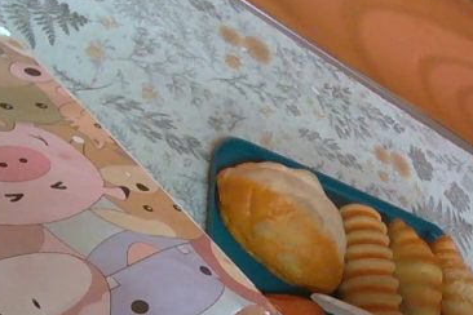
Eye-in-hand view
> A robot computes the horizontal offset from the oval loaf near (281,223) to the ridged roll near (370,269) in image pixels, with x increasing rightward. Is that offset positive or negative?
Positive.
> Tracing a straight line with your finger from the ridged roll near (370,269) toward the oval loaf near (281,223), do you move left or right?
Left.
